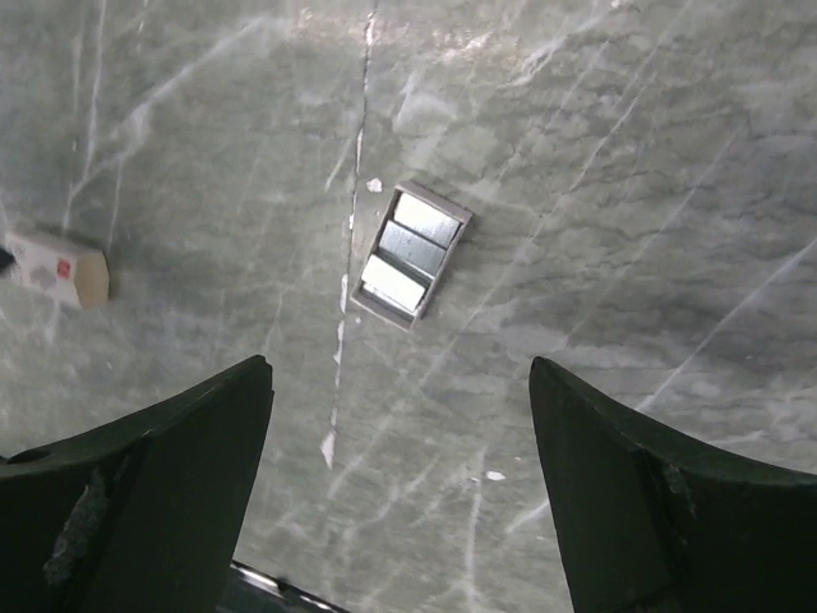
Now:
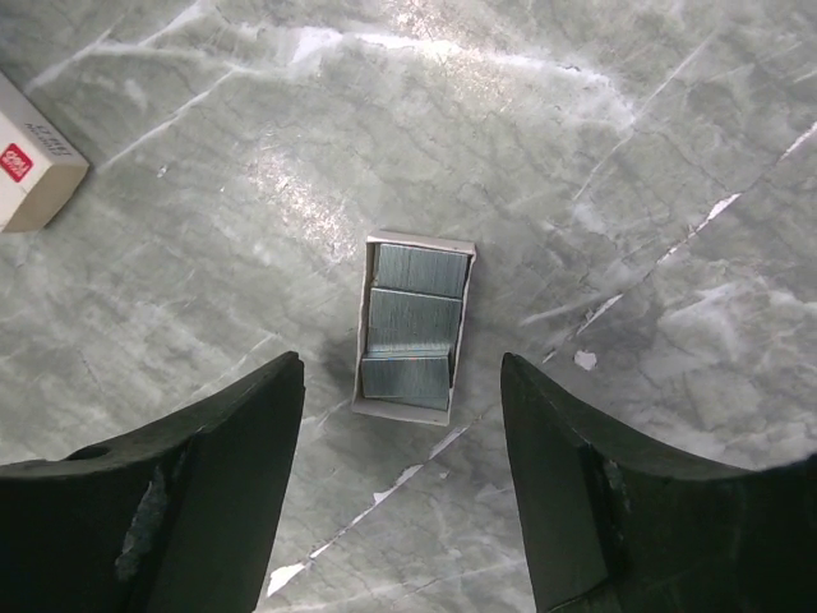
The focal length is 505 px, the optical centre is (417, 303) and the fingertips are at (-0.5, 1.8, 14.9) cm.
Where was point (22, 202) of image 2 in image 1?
[76, 289]
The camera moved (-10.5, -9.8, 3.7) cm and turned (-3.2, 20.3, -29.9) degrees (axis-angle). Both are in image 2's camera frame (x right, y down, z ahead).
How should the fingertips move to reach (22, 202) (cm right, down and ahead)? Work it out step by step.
Same point in image 1: (76, 289)
Lens distortion: small
Without the rotation = (76, 289) rotated by (3.2, -20.3, 29.9) degrees = (-190, -47)
Parallax in y = -47 - 202 = -249 px
Pixels from centre = -47 - 303 = -350 px
Depth = (focal length * move down - pixels from centre * move ahead) / parallax = (505 * (-9.8) - (-350) * 3.7) / (-249) = (-4949 - (-1295)) / (-249) = -3654 / (-249) = 14.7 cm
Right of the camera ≈ -11.7 cm
Down from the camera ≈ -3.0 cm
Offset = (right, down, depth) - fingertips = (-11.7, -3.0, 14.7) - (-0.5, 1.8, 14.9) = (-11.2, -4.8, -0.2) cm
Between the fingers? no
